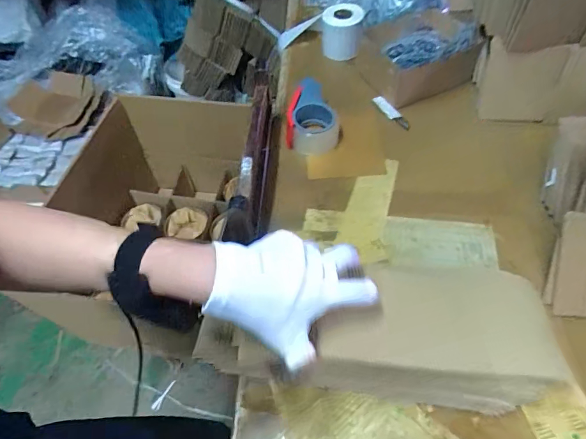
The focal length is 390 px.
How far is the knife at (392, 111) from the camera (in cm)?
77.4
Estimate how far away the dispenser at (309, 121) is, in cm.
74.4
